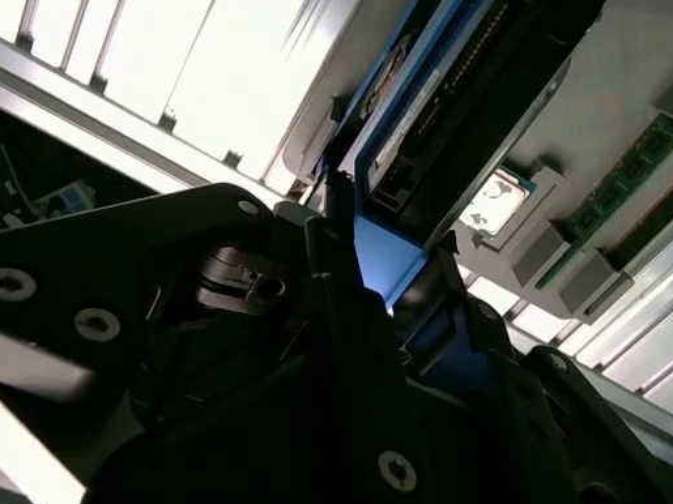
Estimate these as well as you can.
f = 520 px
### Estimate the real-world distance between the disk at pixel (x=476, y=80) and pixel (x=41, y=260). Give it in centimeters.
10.3 cm

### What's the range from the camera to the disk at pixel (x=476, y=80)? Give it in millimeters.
127 mm

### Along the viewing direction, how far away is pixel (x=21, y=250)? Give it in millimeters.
73 mm

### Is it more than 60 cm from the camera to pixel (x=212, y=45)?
nope

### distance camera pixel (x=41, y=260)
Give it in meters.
0.073 m

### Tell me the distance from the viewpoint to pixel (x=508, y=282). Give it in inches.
12.2 in

